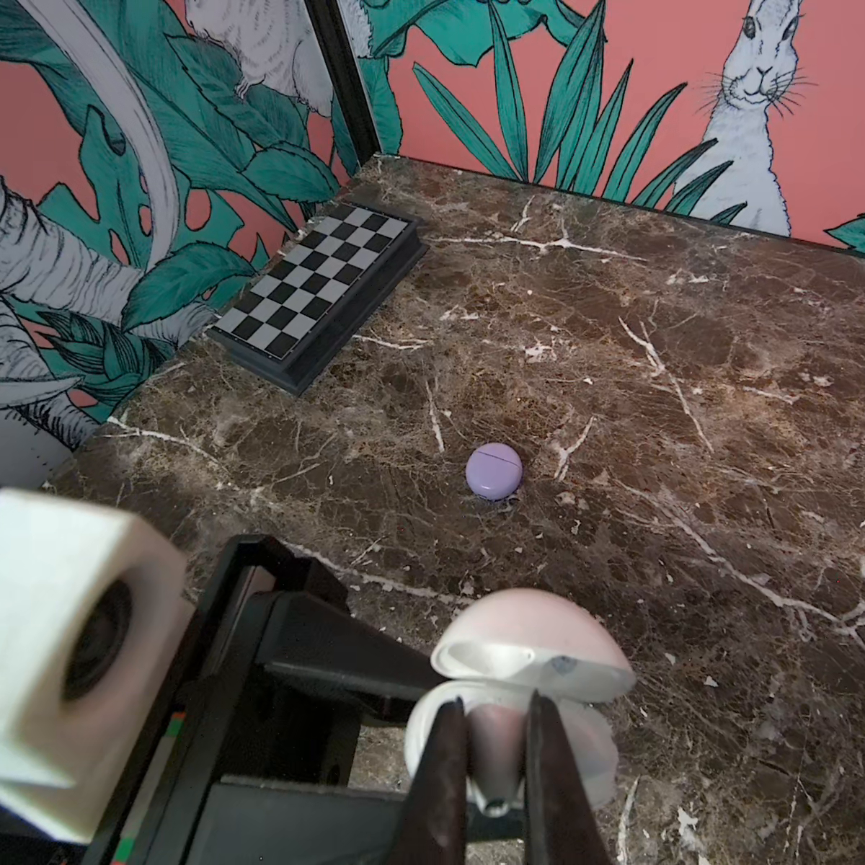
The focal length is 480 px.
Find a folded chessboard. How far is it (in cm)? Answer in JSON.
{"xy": [319, 299], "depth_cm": 53.8}
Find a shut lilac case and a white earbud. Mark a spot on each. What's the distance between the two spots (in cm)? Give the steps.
Shut lilac case: at (494, 470), depth: about 41.8 cm
White earbud: at (494, 779), depth: about 9.9 cm
Gap across the image: about 4.5 cm
Depth gap = 41.8 - 9.9 = 31.9 cm
Straight-line distance = sqrt(gap across the image^2 + depth gap^2) = sqrt(4.5^2 + 31.9^2) = 32.2 cm
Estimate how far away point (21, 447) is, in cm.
51.8
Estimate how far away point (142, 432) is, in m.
0.525
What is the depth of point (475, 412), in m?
0.477
